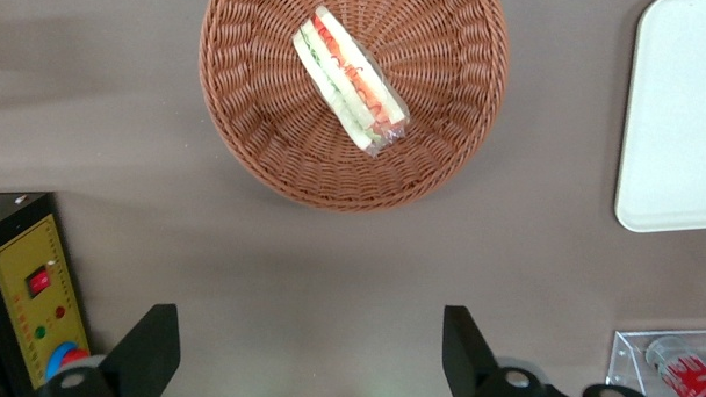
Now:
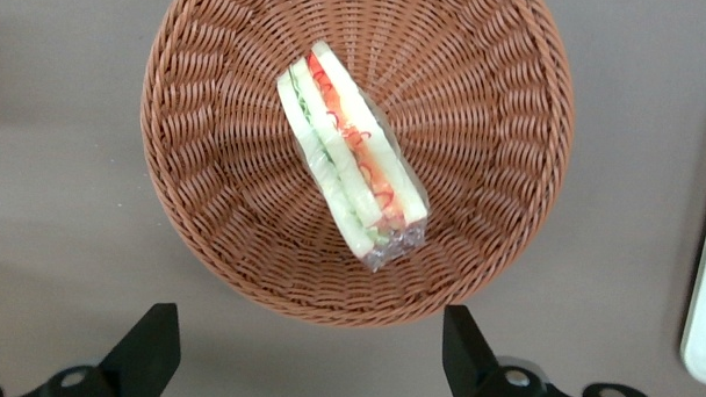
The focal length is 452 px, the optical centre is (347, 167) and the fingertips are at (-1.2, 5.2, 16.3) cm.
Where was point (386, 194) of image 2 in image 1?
[376, 107]
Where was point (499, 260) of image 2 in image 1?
[466, 152]
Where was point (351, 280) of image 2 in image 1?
[362, 180]
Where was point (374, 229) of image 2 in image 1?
[370, 130]
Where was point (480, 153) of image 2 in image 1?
[447, 76]
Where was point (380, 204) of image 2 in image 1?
[373, 114]
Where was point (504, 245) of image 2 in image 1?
[468, 140]
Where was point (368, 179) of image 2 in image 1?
[363, 98]
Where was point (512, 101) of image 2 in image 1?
[466, 34]
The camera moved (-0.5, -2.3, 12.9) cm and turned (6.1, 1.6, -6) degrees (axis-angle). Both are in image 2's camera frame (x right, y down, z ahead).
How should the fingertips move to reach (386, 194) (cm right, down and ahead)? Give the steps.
In image 1: (376, 107)
Lens distortion: small
Without the rotation = (376, 107) rotated by (-6.1, -1.6, 6) degrees = (367, 158)
Parallax in y = 158 − 194 = -36 px
Pixels from centre = 158 − 167 = -9 px
Depth = (focal length × move down − pixels from centre × move ahead) ÷ parallax = (452 × (-2.3) − (-9) × 12.9) ÷ (-36) = (-1039.6 − (-116.1)) ÷ (-36) = -923.5 ÷ (-36) = 25.7 cm
Right of the camera = (x − centre x) × depth ÷ focal length = (386 − 347) × 25.7 ÷ 452 = 2.2 cm
Down from the camera = (y − centre y) × depth ÷ focal length = (194 − 167) × 25.7 ÷ 452 = 1.5 cm
From the fingertips = (right, down, depth) − fingertips = (2.2, 1.5, 25.7) − (-1.2, 5.2, 16.3) = (3.4, -3.7, 9.4) cm
Would the fingertips close on that exact spot? no
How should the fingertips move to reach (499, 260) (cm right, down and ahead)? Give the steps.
In image 1: (466, 152)
Lens distortion: small
Without the rotation = (466, 152) rotated by (-6.1, -1.6, 6) degrees = (451, 212)
Parallax in x = 451 − 499 = -48 px
Pixels from centre = 451 − 347 = 104 px
Depth = (focal length × move right − pixels from centre × move ahead) ÷ parallax = (452 × (-0.5) − 104 × 12.9) ÷ (-48) = (-226 − 1341.6) ÷ (-48) = -1567.6 ÷ (-48) = 32.7 cm
Right of the camera = (x − centre x) × depth ÷ focal length = (499 − 347) × 32.7 ÷ 452 = 11.0 cm
Down from the camera = (y − centre y) × depth ÷ focal length = (260 − 167) × 32.7 ÷ 452 = 6.7 cm
From the fingertips = (right, down, depth) − fingertips = (11.0, 6.7, 32.7) − (-1.2, 5.2, 16.3) = (12.2, 1.5, 16.4) cm
Would the fingertips close on that exact spot? no
